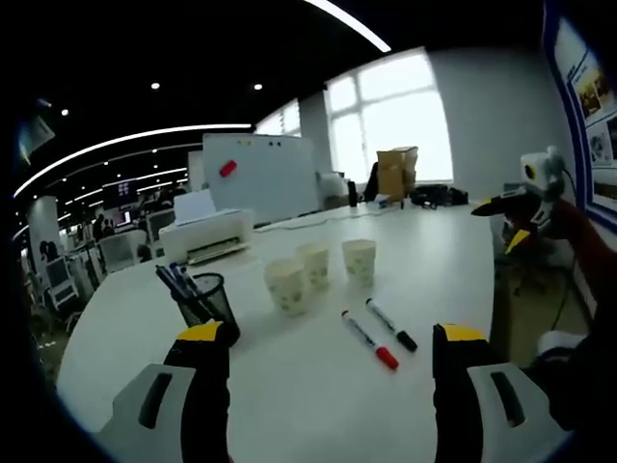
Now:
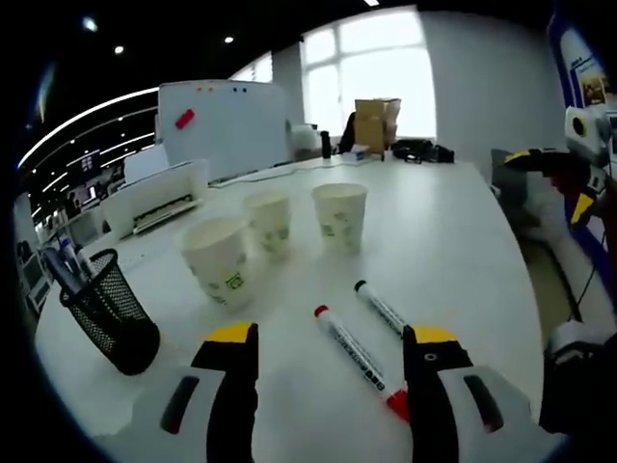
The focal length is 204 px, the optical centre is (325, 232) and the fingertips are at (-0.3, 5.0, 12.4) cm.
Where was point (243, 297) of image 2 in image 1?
[300, 307]
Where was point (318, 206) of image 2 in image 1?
[346, 255]
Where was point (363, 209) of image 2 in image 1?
[374, 256]
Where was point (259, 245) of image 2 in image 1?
[308, 279]
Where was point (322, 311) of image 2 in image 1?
[345, 314]
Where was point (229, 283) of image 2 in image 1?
[294, 297]
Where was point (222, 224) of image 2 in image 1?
[291, 263]
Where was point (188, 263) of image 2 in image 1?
[268, 285]
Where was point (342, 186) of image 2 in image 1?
[361, 241]
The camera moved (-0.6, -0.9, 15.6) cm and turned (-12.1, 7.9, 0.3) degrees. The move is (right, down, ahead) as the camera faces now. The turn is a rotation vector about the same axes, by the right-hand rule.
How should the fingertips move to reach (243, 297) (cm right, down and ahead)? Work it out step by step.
Same point in image 1: (300, 307)
Lens distortion: small
Without the rotation = (300, 307) rotated by (12.1, -7.9, -0.3) degrees = (273, 262)
Parallax in y = 262 - 297 = -35 px
Pixels from centre = 262 - 232 = 30 px
Depth = (focal length * move down - pixels from centre * move ahead) / parallax = (204 * (-0.9) - 30 * 15.6) / (-35) = (-183.6 - 468) / (-35) = -651.6 / (-35) = 18.6 cm
Right of the camera: about -8.3 cm
Down from the camera: about 6.5 cm
Offset = (right, down, depth) - fingertips = (-8.3, 6.5, 18.6) - (-0.3, 5.0, 12.4) = (-8.0, 1.5, 6.2) cm
Would the fingertips close on that exact spot? no
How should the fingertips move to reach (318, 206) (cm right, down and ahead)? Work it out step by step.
Same point in image 1: (346, 255)
Lens distortion: small
Without the rotation = (346, 255) rotated by (12.1, -7.9, -0.3) degrees = (318, 212)
Parallax in y = 212 - 206 = 6 px, too small to triangulate
Estimated depth: about 24.1 cm
Right of the camera = (x - centre x) * depth / focal length = (318 - 325) * 24.1 / 204 = -0.8 cm
Down from the camera = (y - centre y) * depth / focal length = (206 - 232) * 24.1 / 204 = -3.1 cm
Offset = (right, down, depth) - fingertips = (-0.8, -3.1, 24.1) - (-0.3, 5.0, 12.4) = (-0.5, -8.1, 11.7) cm
Would the fingertips close on that exact spot? no
